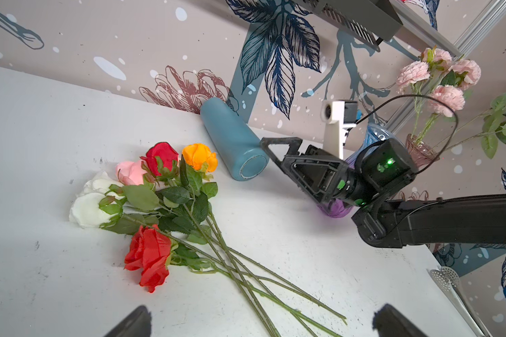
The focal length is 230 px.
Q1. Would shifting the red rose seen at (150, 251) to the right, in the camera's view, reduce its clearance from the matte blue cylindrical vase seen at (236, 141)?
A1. Yes

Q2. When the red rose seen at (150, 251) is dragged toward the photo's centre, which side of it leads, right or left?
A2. Right

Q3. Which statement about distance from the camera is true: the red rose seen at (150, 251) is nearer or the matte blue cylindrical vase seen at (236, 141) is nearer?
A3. The red rose is nearer

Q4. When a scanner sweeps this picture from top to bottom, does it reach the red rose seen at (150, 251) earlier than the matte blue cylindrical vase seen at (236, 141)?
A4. No

